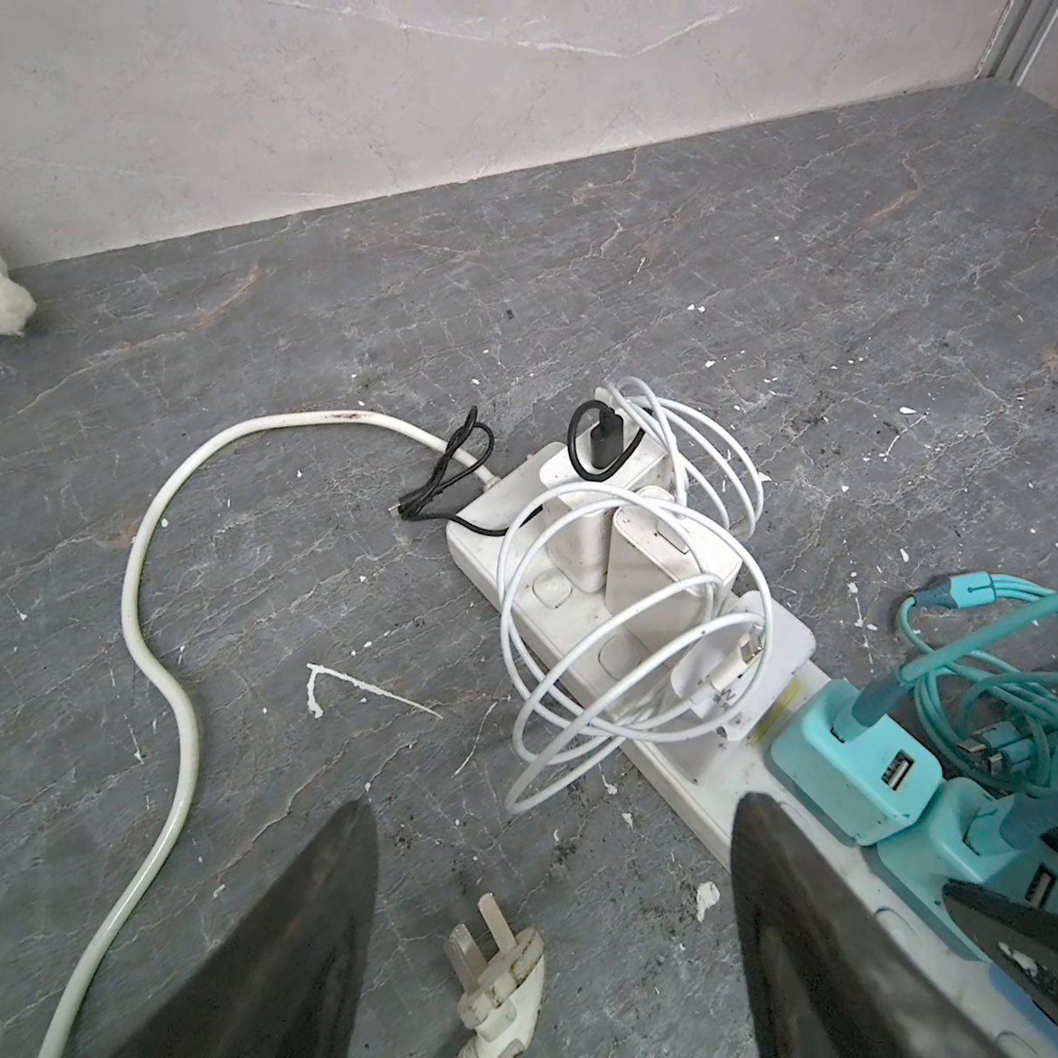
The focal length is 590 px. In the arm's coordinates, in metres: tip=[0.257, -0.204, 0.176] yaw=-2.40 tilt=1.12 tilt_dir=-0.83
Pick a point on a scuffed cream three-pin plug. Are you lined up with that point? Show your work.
Scuffed cream three-pin plug: pixel (502, 970)
Spot straight below the gripper: (550, 927)
Gap right in the picture ≈ -0.016 m
Gap up in the picture ≈ -0.012 m
Picture right, in the arm's axes = (cos(yaw), sin(yaw)) = (cos(-2.40), sin(-2.40)) = (-0.737, -0.675)
Picture up, in the arm's axes = (-sin(yaw), cos(yaw)) = (0.675, -0.737)
Move = gap right × picture right + gap up × picture up = -0.016 × (-0.737, -0.675) + (-0.012) × (0.675, -0.737) = (0.004, 0.020) m
New position = tip + move = (0.257, -0.204) + (0.004, 0.020) = (0.261, -0.184) m
Length of the move = √(0.004² + 0.020²) = 0.02040 m
Lined up (within 0.02 m)? 0.02040 ≥ 0.02, so no
